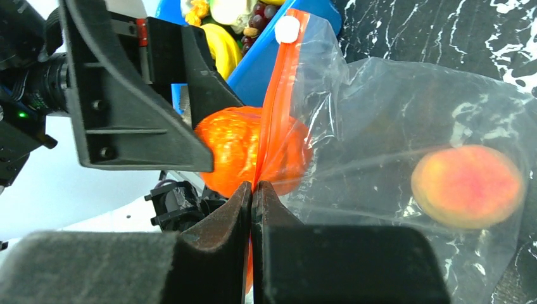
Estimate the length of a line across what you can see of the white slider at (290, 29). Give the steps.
Actual span: about 1.3 cm
Edges: (275, 29), (299, 29)
Span in the image = 299 - 275 = 24 px
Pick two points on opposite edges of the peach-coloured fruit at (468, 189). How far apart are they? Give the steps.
Actual span: about 8.2 cm
Edges: (459, 146), (476, 228)
Span in the image = sqrt((476 - 459)^2 + (228 - 146)^2) = 84 px
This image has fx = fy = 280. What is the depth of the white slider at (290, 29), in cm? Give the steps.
Depth = focal length * actual span / span in the image = 280 * 1.3 / 24 = 15.2 cm
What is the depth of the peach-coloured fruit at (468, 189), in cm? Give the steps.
Depth = focal length * actual span / span in the image = 280 * 8.2 / 84 = 27.3 cm
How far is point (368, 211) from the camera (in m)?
0.325
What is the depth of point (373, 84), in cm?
33.6
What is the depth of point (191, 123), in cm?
25.2
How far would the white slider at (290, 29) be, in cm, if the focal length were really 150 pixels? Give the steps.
Depth = focal length * actual span / span in the image = 150 * 1.3 / 24 = 8.1 cm
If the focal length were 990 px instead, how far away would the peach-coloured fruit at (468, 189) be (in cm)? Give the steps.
Depth = focal length * actual span / span in the image = 990 * 8.2 / 84 = 96.6 cm
